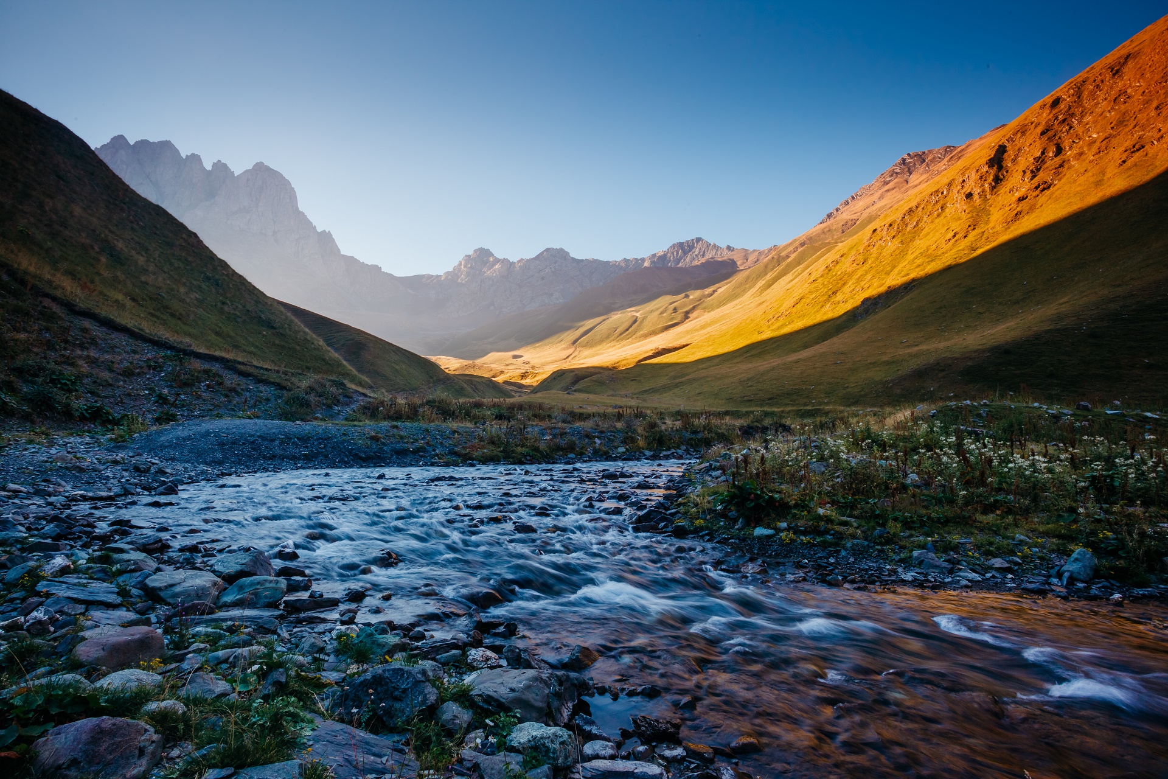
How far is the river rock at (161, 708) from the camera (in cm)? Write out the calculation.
Edges: (141, 708), (187, 708)
Physical size ≈ 33.6 cm
Size in the image = 187 - 141 = 46 px
Focal length ≈ 480 px
Depth = focal length × physical size / size in the image = 480 × 33.6 / 46 = 350.6 cm
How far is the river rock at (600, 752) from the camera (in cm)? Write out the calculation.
Edges: (582, 751), (617, 749)
Physical size ≈ 31.6 cm
Size in the image = √((617 - 582)² + (751 - 749)²) = 35 px
Depth = focal length × physical size / size in the image = 480 × 31.6 / 35 = 433.4 cm
